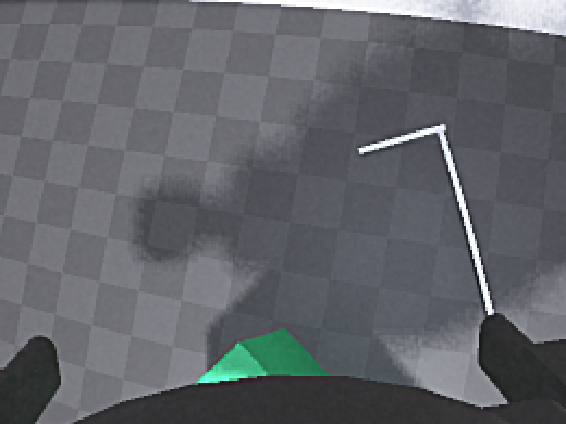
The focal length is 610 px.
**What's the camera's distance to the hex key at 458,196?
A: 2.5 in B: 7.7 in C: 1.5 in D: 4.4 in**
B: 7.7 in

**What's the distance from my viewpoint to the surface at 242,194?
A: 32.6 in B: 8.5 in C: 13.3 in D: 20.8 in**
B: 8.5 in

**Can you measure the hex key at 458,196 to the surface at 205,135?
A: 3.6 in B: 1.9 in**
A: 3.6 in

**How far off is the surface at 334,362 from whoever took this picture?
A: 11.3 in B: 7.9 in C: 5.6 in**
B: 7.9 in

**What's the camera depth reading for the surface at 160,385?
A: 5.8 in B: 8.4 in C: 2.8 in D: 4.0 in**
B: 8.4 in

**what is distance of the surface at 99,275 to the camera
A: 13.0 in B: 8.8 in**
B: 8.8 in

